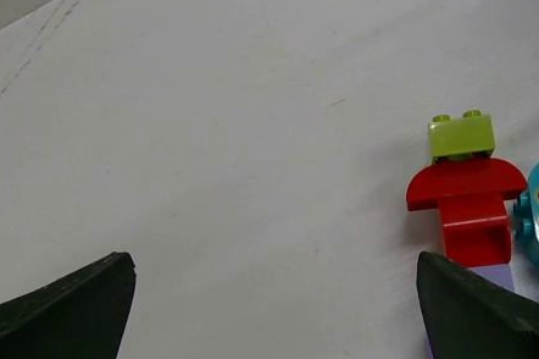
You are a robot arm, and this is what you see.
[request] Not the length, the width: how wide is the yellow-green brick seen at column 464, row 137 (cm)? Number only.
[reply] 2.2
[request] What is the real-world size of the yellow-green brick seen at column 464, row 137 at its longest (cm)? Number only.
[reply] 3.2
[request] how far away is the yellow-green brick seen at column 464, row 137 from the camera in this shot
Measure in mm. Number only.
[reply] 248
